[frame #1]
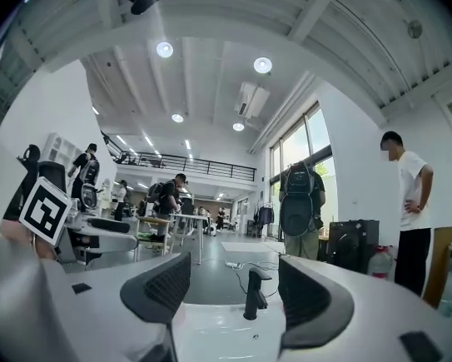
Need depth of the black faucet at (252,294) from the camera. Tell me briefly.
0.29 meters.
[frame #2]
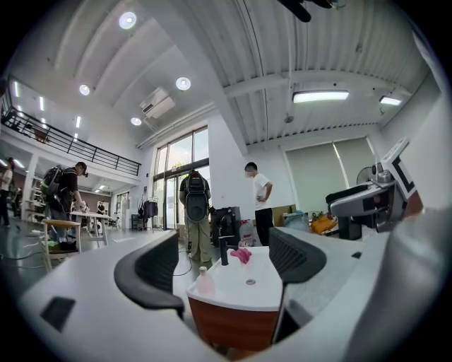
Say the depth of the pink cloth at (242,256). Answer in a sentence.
I'd say 0.66 meters.
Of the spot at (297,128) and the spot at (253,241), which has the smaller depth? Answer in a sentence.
It's the spot at (253,241).
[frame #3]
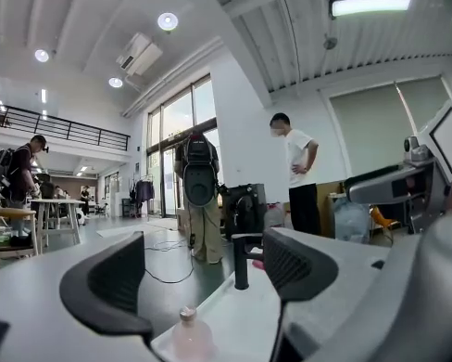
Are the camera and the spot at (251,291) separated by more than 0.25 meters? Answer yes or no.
yes
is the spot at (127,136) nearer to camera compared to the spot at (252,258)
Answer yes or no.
no
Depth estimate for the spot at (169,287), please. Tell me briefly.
About 1.01 meters from the camera.
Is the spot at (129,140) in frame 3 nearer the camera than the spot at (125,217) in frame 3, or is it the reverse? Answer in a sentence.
The spot at (125,217) in frame 3 is closest.
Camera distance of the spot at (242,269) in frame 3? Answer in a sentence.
It's about 0.40 meters away.
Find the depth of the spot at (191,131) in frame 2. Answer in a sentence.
It's about 4.84 meters away.
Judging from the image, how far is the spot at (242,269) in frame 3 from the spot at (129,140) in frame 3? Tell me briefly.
About 6.95 meters.
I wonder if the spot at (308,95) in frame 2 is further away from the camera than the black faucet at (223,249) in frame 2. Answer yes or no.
yes
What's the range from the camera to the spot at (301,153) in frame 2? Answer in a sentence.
The camera is 2.81 meters from the spot at (301,153) in frame 2.
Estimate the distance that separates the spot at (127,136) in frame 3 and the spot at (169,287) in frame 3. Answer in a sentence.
My estimate is 6.61 meters.
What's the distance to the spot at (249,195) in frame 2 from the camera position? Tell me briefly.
2.96 meters from the camera.
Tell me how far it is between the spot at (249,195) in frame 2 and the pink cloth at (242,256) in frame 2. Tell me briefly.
Just about 2.37 meters.
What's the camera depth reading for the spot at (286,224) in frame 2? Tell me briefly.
Looks like 1.98 meters.
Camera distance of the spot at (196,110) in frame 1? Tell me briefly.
Around 6.38 meters.
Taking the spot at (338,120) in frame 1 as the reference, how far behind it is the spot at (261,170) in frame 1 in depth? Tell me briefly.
About 4.14 meters further away.
